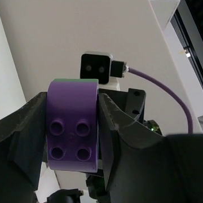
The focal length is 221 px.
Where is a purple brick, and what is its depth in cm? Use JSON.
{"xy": [72, 126], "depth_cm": 13.3}
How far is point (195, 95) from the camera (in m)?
1.91
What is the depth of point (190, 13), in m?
3.45
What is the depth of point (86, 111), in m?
0.13
